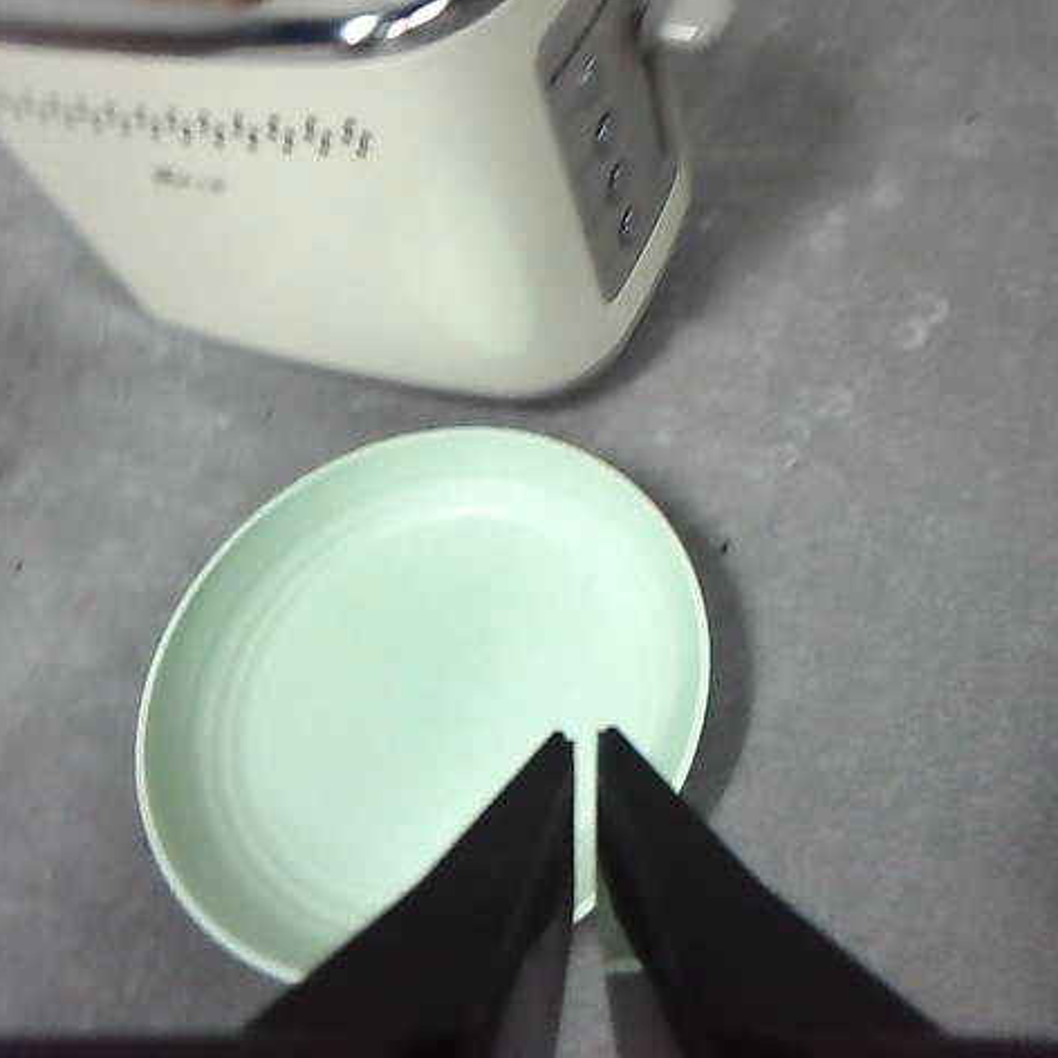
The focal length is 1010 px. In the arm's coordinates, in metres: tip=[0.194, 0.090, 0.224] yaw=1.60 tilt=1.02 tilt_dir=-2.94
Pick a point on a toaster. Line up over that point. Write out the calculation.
Toaster: pixel (411, 182)
Spot straight below the gripper: (768, 1038)
Gap right in the picture ≈ -0.073 m
Gap up in the picture ≈ 0.217 m
Picture right, in the arm's axes = (cos(yaw), sin(yaw)) = (cos(1.60), sin(1.60)) = (-0.029, 1.000)
Picture up, in the arm's axes = (-sin(yaw), cos(yaw)) = (-1.000, -0.029)
Move = gap right * picture right + gap up * picture up = -0.073 * (-0.029, 1.000) + 0.217 * (-1.000, -0.029) = (-0.215, -0.079) m
New position = tip + move = (0.194, 0.090) + (-0.215, -0.079) = (-0.021, 0.011) m
Length of the move = sqrt((-0.215)^2 + (-0.079)^2) = 0.229 m
Lined up before moving (within 0.02 m)? 0.229 >= 0.02, so no
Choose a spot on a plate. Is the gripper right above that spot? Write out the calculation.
Plate: pixel (465, 592)
Spot straight below the gripper: (768, 1038)
Gap right in the picture ≈ -0.097 m
Gap up in the picture ≈ 0.150 m
Picture right, in the arm's axes = (cos(yaw), sin(yaw)) = (cos(1.60), sin(1.60)) = (-0.029, 1.000)
Picture up, in the arm's axes = (-sin(yaw), cos(yaw)) = (-1.000, -0.029)
Move = gap right * picture right + gap up * picture up = -0.097 * (-0.029, 1.000) + 0.150 * (-1.000, -0.029) = (-0.147, -0.101) m
New position = tip + move = (0.194, 0.090) + (-0.147, -0.101) = (0.047, -0.011) m
Length of the move = sqrt((-0.147)^2 + (-0.101)^2) = 0.178 m
Lined up (within 0.02 m)? 0.178 >= 0.02, so no
